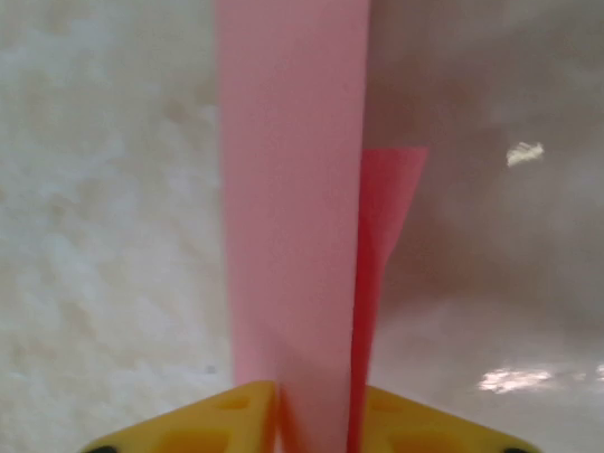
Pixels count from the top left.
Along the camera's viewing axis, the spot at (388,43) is 12 centimeters out.
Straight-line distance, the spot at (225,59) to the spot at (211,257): 7 centimeters.
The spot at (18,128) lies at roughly 22 centimeters from the camera.
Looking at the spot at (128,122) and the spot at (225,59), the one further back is the spot at (128,122).
